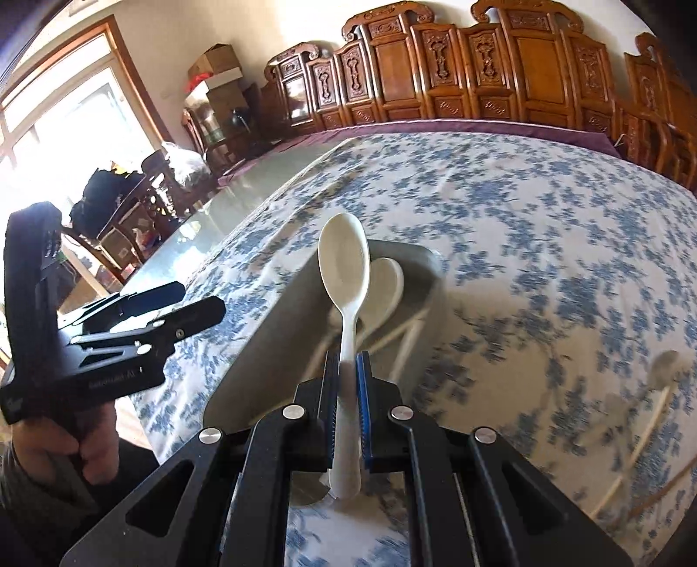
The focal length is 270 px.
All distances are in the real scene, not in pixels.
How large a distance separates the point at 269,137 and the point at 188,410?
1977 mm

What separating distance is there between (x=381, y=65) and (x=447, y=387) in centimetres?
146.3

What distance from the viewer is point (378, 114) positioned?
1176 millimetres

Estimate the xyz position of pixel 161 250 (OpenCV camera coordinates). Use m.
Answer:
(-0.543, -0.129, 0.642)

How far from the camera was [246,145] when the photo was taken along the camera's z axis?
1535 mm

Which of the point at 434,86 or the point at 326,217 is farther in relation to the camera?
the point at 434,86

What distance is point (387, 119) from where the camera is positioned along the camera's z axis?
1169mm

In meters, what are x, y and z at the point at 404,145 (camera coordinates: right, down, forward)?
(0.128, -0.334, 0.528)

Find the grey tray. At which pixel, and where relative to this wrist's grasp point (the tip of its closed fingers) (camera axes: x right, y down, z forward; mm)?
(262, 349), offset (-72, 9, 84)

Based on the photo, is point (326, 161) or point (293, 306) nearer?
point (293, 306)

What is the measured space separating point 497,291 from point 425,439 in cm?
19.8

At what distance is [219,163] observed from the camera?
4.859ft

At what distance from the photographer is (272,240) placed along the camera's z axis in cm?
39.9

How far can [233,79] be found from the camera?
1336 mm

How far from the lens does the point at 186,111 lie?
52.83 inches

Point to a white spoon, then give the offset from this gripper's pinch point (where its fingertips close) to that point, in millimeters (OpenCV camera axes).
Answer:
(343, 279), offset (-3, -45, 27)

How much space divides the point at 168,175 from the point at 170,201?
310 mm

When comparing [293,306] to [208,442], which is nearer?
[208,442]

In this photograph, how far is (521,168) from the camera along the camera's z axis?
0.343 meters
